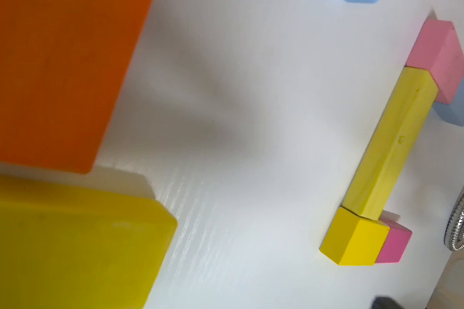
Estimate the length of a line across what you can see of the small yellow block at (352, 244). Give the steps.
Real size ≈ 3.0 cm
Edge pixels: (343, 265), (364, 218)
Apparent size = √((364 − 343)² + (265 − 218)²) = 51 px
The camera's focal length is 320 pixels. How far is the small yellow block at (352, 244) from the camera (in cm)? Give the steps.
Depth = focal length × real size / apparent size = 320 × 3.0 / 51 = 18.8 cm
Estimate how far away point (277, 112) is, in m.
0.13
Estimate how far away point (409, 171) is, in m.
0.26
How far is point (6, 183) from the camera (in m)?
0.07
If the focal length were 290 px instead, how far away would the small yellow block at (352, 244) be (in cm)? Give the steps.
Depth = focal length × real size / apparent size = 290 × 3.0 / 51 = 17.1 cm
